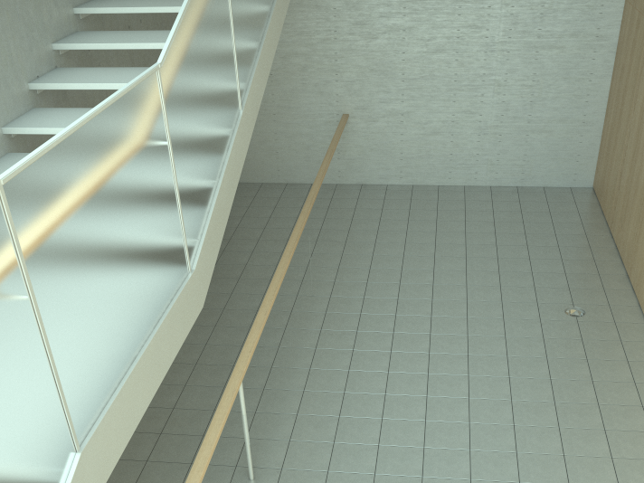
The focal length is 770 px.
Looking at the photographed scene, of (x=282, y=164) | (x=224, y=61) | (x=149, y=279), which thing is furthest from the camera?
(x=282, y=164)

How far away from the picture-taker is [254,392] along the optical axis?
600 centimetres

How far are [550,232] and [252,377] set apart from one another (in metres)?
4.11

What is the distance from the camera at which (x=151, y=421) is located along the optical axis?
5689mm

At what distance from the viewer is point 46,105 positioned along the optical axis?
5.97 m

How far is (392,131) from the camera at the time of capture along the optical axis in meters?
9.96

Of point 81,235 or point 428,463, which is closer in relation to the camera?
point 81,235

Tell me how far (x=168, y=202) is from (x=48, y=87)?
232 centimetres

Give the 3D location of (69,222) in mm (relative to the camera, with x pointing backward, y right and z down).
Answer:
(-2822, -889, -55)

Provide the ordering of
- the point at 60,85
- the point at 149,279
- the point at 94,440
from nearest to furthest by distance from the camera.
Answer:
1. the point at 94,440
2. the point at 149,279
3. the point at 60,85

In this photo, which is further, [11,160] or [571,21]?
[571,21]

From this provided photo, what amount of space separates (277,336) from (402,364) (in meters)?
1.19

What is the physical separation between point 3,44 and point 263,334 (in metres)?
2.89

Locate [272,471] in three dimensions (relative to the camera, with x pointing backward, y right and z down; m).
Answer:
(-5.08, -0.34, 1.55)

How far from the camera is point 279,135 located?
10.2m

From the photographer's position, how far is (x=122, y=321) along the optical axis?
3.25m

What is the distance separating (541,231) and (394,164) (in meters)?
2.22

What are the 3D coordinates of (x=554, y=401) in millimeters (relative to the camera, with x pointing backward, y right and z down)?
(-5717, 1770, 1191)

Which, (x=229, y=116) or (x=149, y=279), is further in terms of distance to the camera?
(x=229, y=116)

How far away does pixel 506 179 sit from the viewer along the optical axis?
9.97m

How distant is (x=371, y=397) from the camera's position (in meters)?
5.86

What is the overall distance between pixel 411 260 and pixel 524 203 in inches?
81.3

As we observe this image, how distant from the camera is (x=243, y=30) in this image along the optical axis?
5369mm
